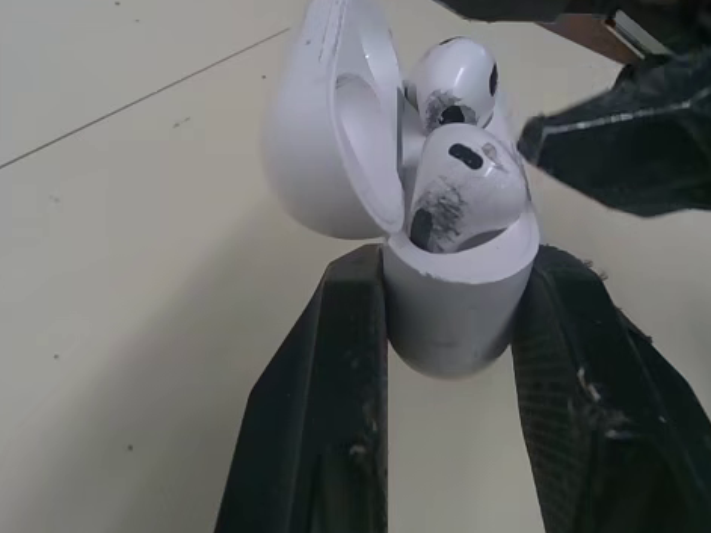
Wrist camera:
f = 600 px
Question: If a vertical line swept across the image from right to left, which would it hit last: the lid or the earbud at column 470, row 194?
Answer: The lid.

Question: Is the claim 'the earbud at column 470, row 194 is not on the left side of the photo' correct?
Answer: Yes.

